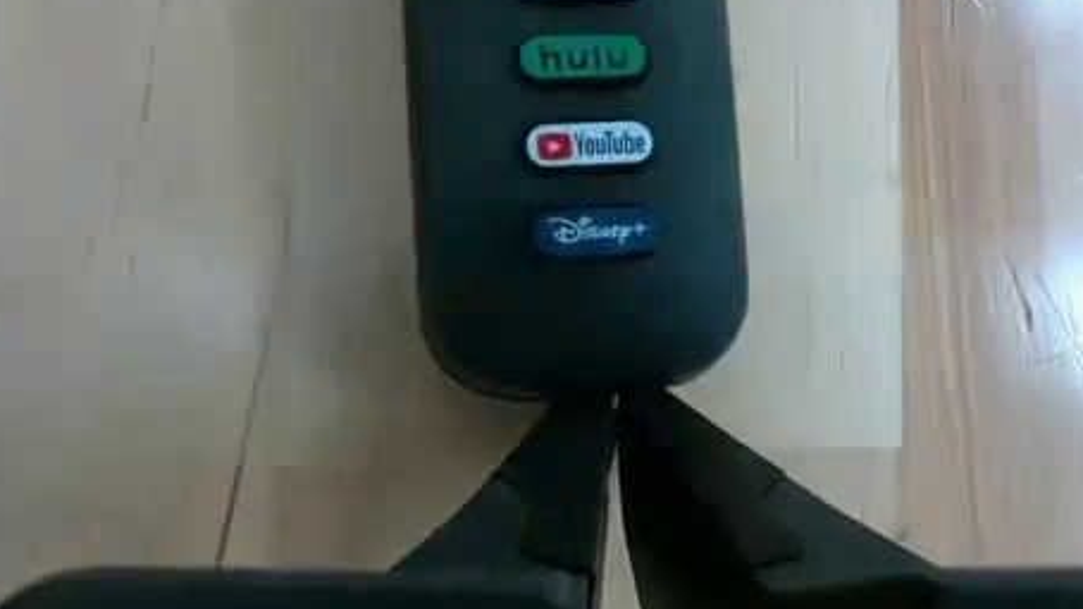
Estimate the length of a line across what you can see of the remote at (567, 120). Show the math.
Real span ≈ 4.2 cm
Edges: (412, 129), (733, 112)
Span in the image = √((733 − 412)² + (129 − 112)²) = 321 px
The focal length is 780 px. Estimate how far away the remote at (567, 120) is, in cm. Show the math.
Depth = focal length × real span / span in the image = 780 × 4.2 / 321 = 10.2 cm
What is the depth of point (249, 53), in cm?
11.0
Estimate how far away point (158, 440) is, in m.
0.104
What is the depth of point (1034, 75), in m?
0.136
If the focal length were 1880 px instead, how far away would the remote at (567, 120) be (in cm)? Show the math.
Depth = focal length × real span / span in the image = 1880 × 4.2 / 321 = 24.6 cm
